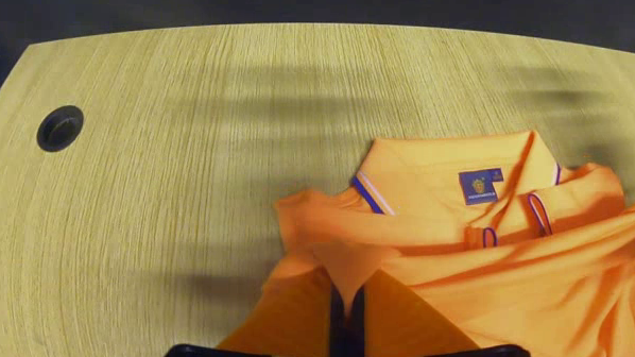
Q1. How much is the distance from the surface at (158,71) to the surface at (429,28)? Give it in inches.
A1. 12.2

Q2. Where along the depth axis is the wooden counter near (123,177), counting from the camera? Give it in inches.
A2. 9.7

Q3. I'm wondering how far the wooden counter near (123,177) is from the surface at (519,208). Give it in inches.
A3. 12.3

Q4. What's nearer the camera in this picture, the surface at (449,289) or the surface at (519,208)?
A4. surface at (449,289)

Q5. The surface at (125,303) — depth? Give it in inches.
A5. 7.8

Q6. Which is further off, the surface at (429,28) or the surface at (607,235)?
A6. surface at (429,28)

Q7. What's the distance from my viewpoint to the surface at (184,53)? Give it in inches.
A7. 12.4

